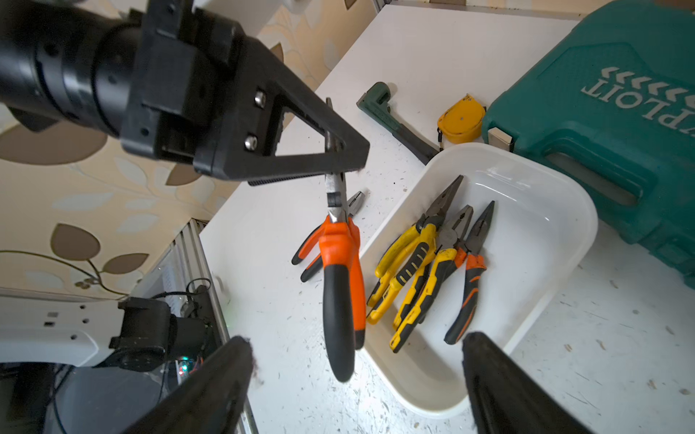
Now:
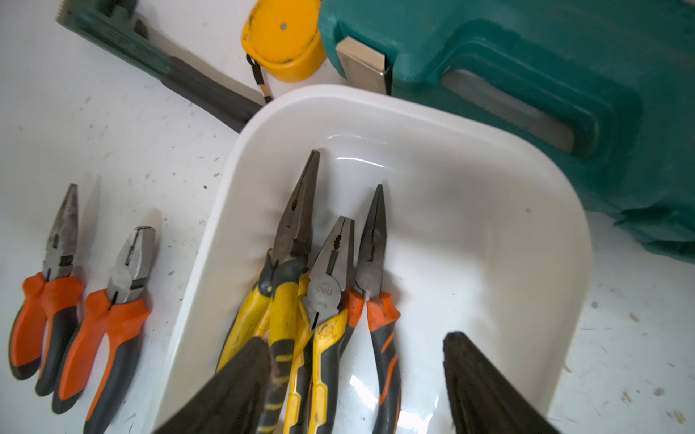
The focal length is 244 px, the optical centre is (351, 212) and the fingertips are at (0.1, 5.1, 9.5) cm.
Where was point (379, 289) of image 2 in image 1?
[477, 251]
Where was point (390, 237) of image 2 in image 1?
[491, 229]
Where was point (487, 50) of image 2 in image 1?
[573, 143]
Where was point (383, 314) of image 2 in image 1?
[476, 262]
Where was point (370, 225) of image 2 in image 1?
[482, 218]
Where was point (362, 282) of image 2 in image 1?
[468, 245]
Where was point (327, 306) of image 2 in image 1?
[447, 243]
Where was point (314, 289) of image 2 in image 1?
[443, 234]
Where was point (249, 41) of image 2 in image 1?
[441, 122]
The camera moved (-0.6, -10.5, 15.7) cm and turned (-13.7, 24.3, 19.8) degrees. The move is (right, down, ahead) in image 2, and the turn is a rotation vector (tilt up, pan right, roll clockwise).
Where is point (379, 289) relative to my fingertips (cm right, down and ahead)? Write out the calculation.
In image 1: (477, 251)
Lens distortion: small
Without the rotation = (477, 251) rotated by (13.7, -24.3, -19.8) degrees = (361, 168)
Disparity in y = 168 - 289 = -121 px
Pixels from centre = 168 - 212 = -44 px
Depth = (focal length × move down - pixels from centre × move ahead) / disparity = (244 × (-10.5) - (-44) × 15.7) / (-121) = (-2562 - (-690.8)) / (-121) = -1871.2 / (-121) = 15.5 cm
Right of the camera ≈ 1.8 cm
Down from the camera ≈ 4.6 cm
From the fingertips = (right, down, depth) - fingertips = (1.8, 4.6, 15.5) - (0.1, 5.1, 9.5) = (1.7, -0.5, 6.0) cm
Between the fingers? no
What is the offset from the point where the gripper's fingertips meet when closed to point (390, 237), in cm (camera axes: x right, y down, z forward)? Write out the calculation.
In image 1: (491, 229)
Lens distortion: small
Without the rotation = (491, 229) rotated by (13.7, -24.3, -19.8) degrees = (366, 145)
Disparity in y = 145 - 237 = -92 px
Pixels from centre = 145 - 212 = -67 px
Depth = (focal length × move down - pixels from centre × move ahead) / disparity = (244 × (-10.5) - (-67) × 15.7) / (-92) = (-2562 - (-1051.9)) / (-92) = -1510.1 / (-92) = 16.4 cm
Right of the camera = (x - centre x) × depth / focal length = (390 - 351) × 16.4 / 244 = 2.6 cm
Down from the camera = (y - centre y) × depth / focal length = (237 - 212) × 16.4 / 244 = 1.7 cm
From the fingertips = (right, down, depth) - fingertips = (2.6, 1.7, 16.4) - (0.1, 5.1, 9.5) = (2.5, -3.4, 6.9) cm
Between the fingers? no
